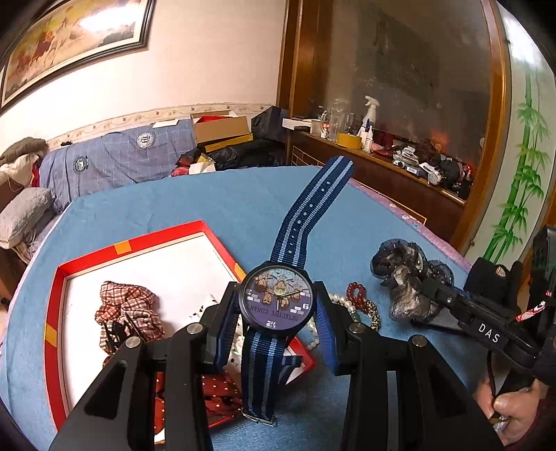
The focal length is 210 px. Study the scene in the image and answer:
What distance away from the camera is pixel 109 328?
0.404 feet

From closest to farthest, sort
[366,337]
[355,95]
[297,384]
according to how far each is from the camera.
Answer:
[366,337]
[297,384]
[355,95]

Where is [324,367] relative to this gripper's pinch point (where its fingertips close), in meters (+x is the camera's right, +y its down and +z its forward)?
(0.047, 0.099, 0.046)

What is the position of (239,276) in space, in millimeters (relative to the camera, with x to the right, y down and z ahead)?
(-43, 52, 243)

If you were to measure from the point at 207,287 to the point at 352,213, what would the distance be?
0.35 metres

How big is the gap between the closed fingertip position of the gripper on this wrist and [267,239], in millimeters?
219

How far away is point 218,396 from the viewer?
11.5 centimetres

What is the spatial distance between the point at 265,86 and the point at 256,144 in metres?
0.75

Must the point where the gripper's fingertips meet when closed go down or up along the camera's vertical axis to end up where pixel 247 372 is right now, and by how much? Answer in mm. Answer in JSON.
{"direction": "down", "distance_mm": 33}

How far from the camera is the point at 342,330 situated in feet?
0.24

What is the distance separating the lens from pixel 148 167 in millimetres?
1238

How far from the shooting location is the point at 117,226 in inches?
13.24

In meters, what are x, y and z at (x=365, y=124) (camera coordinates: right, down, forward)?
(0.390, -0.475, 0.795)

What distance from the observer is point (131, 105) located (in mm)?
1177

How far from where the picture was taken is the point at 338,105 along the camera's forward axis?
43.14 inches

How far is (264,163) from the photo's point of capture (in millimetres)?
1334

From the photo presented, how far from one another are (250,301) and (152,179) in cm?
150.1

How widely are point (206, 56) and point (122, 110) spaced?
796 millimetres

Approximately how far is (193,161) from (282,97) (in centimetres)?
82.4

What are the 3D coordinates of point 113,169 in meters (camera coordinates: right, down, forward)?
(-1.146, -0.443, 1.134)

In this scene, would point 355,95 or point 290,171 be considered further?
point 355,95

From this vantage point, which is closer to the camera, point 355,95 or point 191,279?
point 191,279

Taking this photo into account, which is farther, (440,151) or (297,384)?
(440,151)

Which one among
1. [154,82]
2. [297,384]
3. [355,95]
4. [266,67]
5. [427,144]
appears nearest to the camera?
[297,384]

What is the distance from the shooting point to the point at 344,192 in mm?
552

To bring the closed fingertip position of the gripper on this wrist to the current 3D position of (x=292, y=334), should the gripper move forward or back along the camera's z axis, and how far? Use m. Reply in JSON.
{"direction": "back", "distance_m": 0.044}

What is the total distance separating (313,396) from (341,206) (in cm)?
40.4
